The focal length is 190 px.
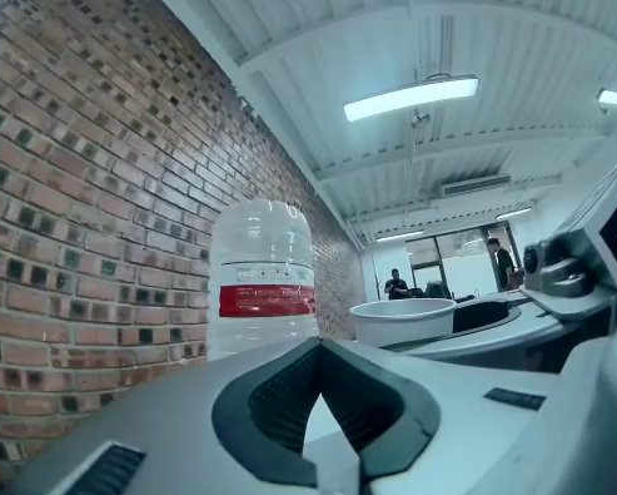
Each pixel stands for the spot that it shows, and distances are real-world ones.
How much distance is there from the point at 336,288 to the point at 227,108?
2.246 metres

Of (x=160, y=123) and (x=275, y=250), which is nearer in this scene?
(x=275, y=250)

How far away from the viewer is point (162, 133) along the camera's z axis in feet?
1.870

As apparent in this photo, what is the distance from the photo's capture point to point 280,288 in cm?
33.7

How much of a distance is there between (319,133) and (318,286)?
5.763ft

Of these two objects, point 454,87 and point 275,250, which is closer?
point 275,250

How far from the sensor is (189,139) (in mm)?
699

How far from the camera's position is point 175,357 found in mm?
527

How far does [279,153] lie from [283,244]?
1467mm

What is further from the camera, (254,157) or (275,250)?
(254,157)

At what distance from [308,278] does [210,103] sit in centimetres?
109.6

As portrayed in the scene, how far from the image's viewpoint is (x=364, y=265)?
4.644 m

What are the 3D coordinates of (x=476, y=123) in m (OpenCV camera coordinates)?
(2.172, -1.606, 1.618)

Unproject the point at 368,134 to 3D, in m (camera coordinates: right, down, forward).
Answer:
(0.729, -1.393, 2.025)

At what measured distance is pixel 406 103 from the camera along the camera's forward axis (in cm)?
117.7

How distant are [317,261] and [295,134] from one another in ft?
4.914

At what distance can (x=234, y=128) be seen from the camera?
3.289ft

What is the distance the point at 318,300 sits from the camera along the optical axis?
181.1 centimetres

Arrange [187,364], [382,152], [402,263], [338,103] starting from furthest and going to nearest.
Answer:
[402,263] > [382,152] > [338,103] > [187,364]

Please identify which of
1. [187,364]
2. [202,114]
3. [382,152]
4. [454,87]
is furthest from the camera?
[382,152]

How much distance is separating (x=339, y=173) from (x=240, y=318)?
2571mm

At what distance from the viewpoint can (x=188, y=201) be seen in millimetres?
688

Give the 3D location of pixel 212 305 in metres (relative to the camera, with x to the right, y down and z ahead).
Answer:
(-0.185, 0.111, 0.339)
